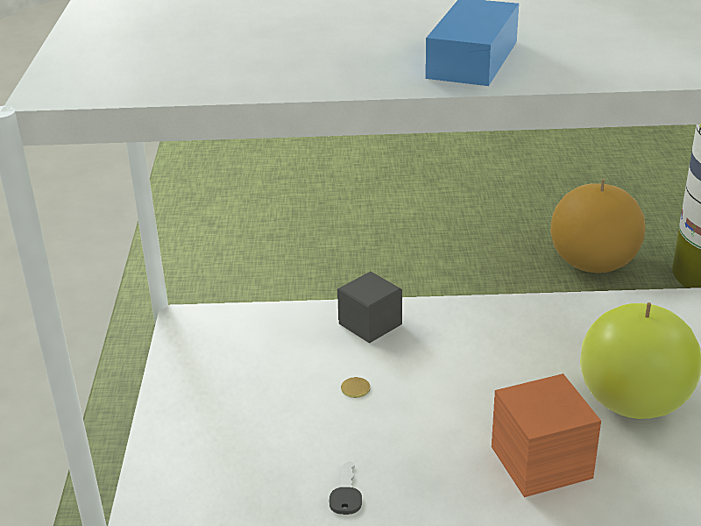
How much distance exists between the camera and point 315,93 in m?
0.454

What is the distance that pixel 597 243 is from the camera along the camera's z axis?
816 millimetres

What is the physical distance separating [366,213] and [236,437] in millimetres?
327

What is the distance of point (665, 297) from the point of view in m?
0.796

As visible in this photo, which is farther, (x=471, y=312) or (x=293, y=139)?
(x=293, y=139)

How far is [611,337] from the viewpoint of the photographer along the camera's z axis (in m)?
0.654

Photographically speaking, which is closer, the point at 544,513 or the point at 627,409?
the point at 544,513

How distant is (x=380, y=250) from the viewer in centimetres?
89.5

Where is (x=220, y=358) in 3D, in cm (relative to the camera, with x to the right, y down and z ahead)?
(-9.4, 6.8, 74.8)

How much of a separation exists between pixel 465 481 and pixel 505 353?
13.2 cm

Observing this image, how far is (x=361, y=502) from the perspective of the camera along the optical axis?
0.622 m

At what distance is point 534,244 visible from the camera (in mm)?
897

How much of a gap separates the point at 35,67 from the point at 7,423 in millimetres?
1427

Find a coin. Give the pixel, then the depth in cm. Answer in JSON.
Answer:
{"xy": [355, 387], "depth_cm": 71.3}

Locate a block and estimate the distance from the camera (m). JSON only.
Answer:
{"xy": [545, 434], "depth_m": 0.603}

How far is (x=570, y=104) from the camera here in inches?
17.71

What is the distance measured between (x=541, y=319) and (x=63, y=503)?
36.2 cm

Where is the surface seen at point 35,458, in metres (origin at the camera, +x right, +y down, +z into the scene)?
(-0.520, 0.324, 1.718)

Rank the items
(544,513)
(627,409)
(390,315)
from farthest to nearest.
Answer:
(390,315) → (627,409) → (544,513)
